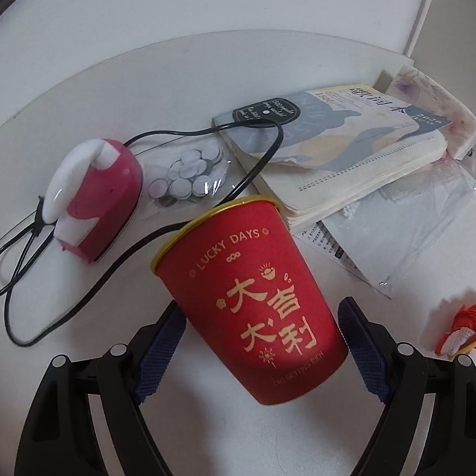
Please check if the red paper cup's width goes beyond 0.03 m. yes
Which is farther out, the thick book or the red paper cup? the thick book
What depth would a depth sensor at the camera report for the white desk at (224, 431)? 0.101 m
